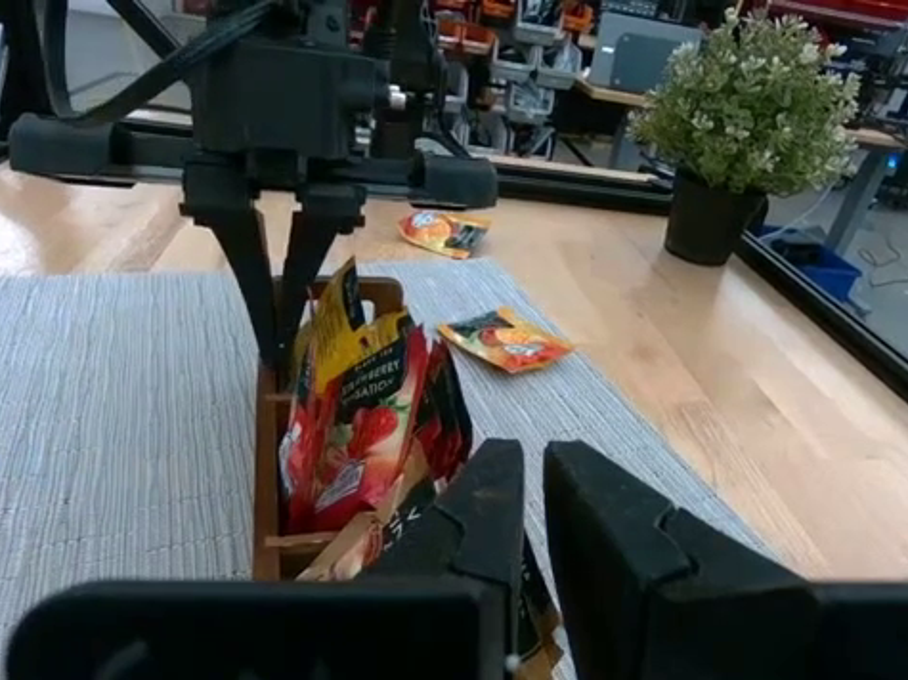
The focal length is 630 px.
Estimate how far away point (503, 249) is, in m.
0.56
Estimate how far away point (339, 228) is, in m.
0.26
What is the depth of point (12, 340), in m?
0.34
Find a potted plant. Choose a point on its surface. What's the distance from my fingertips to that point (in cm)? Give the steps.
Where the fingertips would meet: pixel (534, 455), depth ≈ 10.9 cm
Potted plant: pixel (746, 115), depth ≈ 50.1 cm
Ahead = object depth − fingertip depth = 50.1 − 10.9 = 39.2 cm
Right of the fingertips ≈ 21.0 cm
Down from the fingertips ≈ -20.7 cm
Straight-line distance = √(ahead² + right² + down²) = √(39.2² + 21.0² + (-20.7)²) = 49.1 cm
